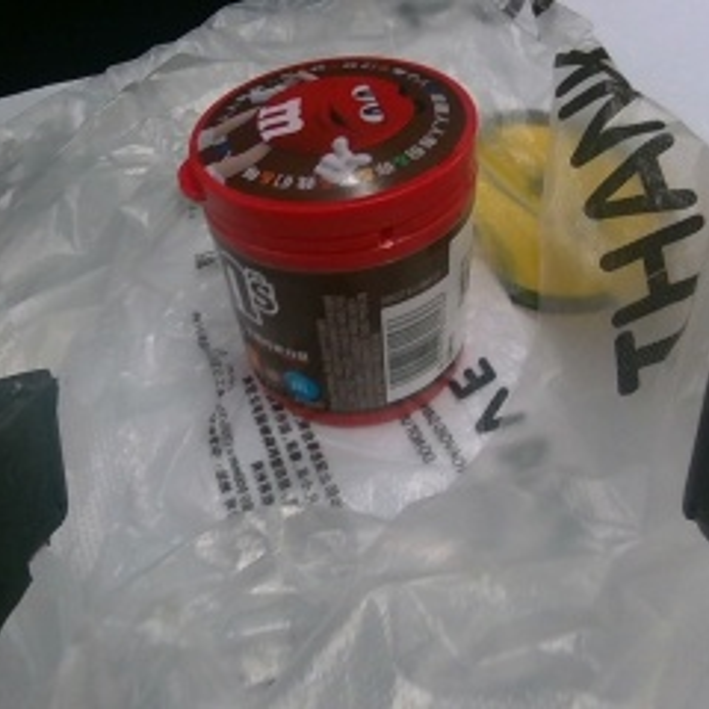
A grasp on the can requires a jaw opening of about 58 millimetres.
The depth of the can is 127 millimetres.
Based on the photo, the length of the can is estimated at 89 millimetres.
